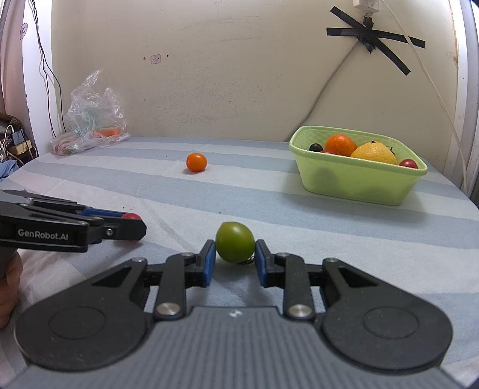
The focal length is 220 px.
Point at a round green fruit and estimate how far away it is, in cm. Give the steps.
Pixel: (235, 242)
Opposite edges: (235, 221), (235, 264)
Size in pixels = 264 − 221 = 43 px
True size ≈ 2.9 cm
Depth = focal length × true size ÷ size in pixels = 220 × 2.9 ÷ 43 = 14.8 cm
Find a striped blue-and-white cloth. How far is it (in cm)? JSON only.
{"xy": [269, 197], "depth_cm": 25.3}
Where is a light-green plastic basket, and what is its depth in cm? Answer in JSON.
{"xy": [356, 179], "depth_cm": 21.6}
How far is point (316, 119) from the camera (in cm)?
45.2
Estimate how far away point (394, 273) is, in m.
0.136
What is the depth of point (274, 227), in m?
0.205
